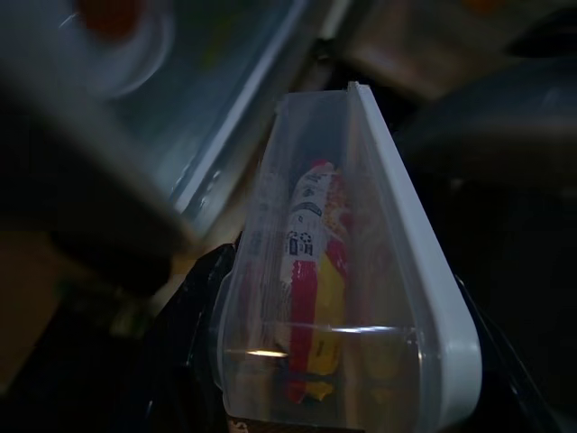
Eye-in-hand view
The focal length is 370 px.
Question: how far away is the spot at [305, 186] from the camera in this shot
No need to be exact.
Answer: 5 inches

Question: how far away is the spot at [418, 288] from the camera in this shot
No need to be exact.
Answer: 3 inches

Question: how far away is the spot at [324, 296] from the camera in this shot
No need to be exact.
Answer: 3 inches

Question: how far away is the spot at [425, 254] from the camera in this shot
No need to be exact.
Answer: 3 inches

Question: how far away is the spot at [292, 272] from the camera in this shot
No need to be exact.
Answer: 4 inches

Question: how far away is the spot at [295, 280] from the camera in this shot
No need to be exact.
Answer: 4 inches

